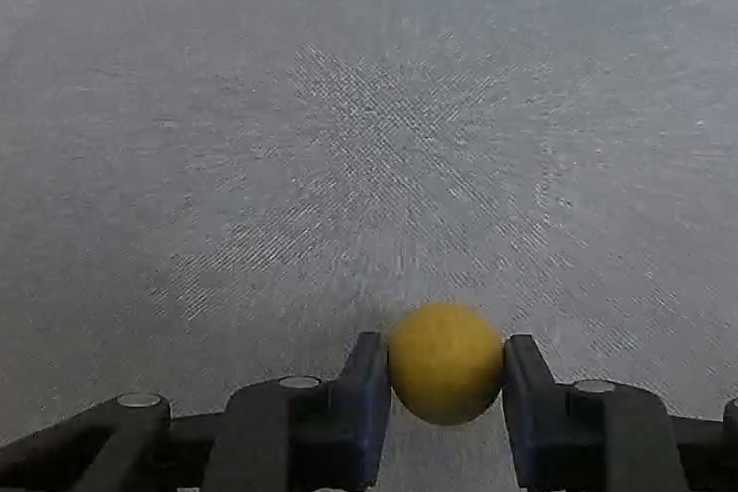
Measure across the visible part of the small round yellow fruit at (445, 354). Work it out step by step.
Actual size ≈ 2.4 cm
Endpoints: (443, 426), (447, 302)
Apparent size = √((447 - 443)² + (426 - 302)²) = 124 px
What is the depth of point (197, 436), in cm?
9.1
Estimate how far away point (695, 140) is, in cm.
23.5
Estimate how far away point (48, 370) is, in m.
0.191
